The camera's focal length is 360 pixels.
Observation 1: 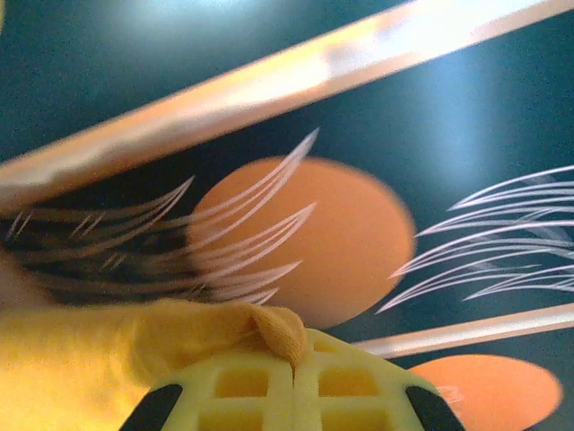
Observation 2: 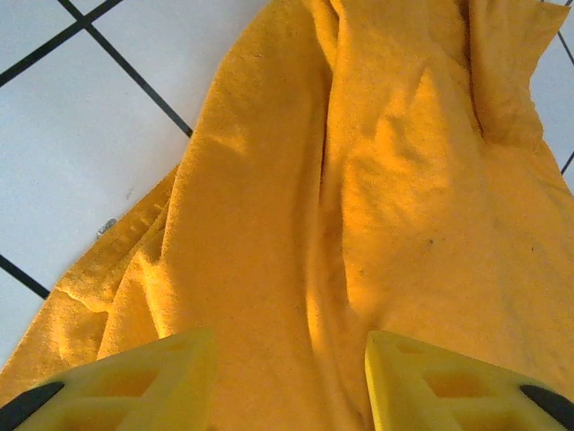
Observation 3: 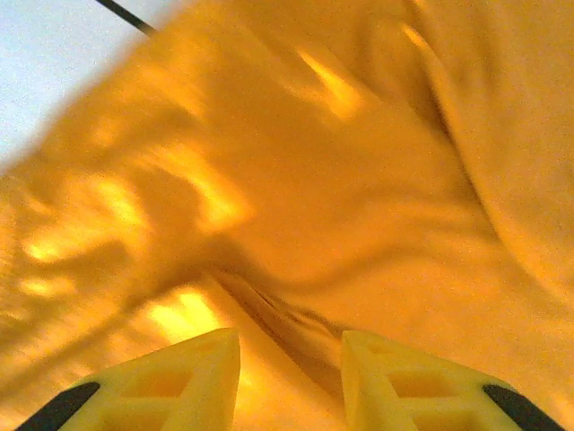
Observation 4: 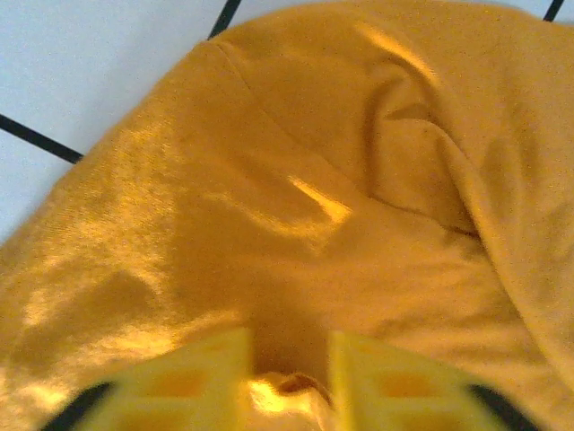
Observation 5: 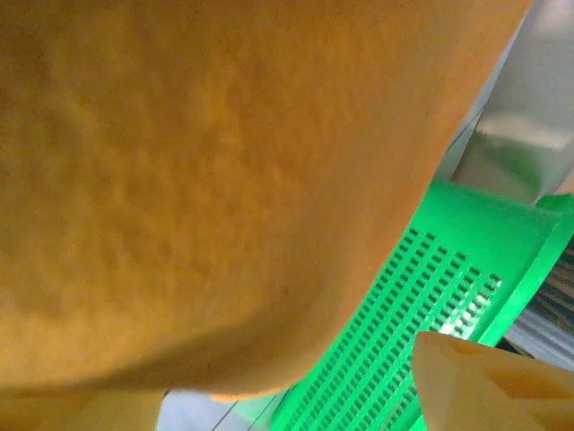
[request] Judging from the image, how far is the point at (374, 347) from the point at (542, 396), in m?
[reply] About 0.214 m
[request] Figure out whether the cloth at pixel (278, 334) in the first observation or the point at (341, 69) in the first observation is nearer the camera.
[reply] The cloth at pixel (278, 334) in the first observation
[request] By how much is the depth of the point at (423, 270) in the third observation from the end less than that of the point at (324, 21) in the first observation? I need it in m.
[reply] 0.081 m
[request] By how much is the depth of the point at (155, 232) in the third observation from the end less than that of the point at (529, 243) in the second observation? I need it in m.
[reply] 0.135 m
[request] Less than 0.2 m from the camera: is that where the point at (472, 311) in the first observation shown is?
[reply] No
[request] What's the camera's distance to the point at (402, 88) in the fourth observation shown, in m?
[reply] About 0.115 m
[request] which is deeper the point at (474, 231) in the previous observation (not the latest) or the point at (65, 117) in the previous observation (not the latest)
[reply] The point at (474, 231) in the previous observation (not the latest)
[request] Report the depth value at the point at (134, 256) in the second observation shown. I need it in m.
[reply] About 0.160 m
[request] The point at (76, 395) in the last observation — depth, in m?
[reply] About 0.061 m
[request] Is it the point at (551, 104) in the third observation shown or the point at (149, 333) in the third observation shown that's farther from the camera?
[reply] The point at (551, 104) in the third observation shown
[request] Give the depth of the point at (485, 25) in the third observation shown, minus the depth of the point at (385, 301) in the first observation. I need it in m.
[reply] -0.242 m
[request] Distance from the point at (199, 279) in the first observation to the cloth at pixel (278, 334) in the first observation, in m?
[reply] About 0.332 m
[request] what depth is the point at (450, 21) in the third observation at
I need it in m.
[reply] About 0.156 m
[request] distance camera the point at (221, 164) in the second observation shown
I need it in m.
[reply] About 0.172 m
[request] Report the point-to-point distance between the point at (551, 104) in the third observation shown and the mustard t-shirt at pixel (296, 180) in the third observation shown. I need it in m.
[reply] About 0.128 m
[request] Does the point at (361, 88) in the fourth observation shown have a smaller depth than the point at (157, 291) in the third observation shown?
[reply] Yes
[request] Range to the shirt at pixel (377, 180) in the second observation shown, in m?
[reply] About 0.198 m
